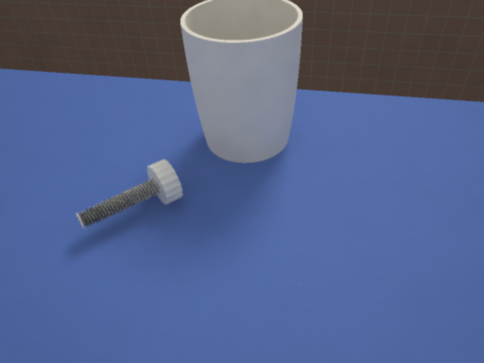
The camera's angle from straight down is 47°.
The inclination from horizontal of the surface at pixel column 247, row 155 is 82°.
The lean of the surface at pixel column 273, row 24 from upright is 1°.
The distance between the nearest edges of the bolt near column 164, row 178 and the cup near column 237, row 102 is 4.3 cm.
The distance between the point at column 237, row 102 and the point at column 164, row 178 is 6.9 cm.
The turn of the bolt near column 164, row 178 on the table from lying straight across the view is 35°.
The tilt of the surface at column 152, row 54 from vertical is 0°.
